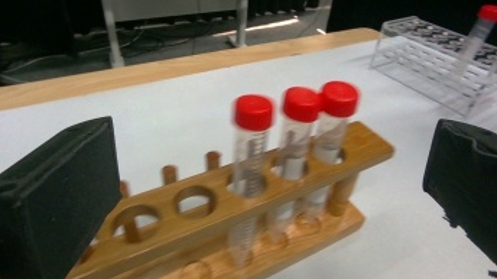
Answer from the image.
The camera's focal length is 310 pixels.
Which way should the wooden rack at (x=150, y=258) slide to reach the nearer side edge of the photo, left or right?
=> left
Pulling the wooden rack at (x=150, y=258) toward the side edge of the photo it's closest to: right or left?
=> left
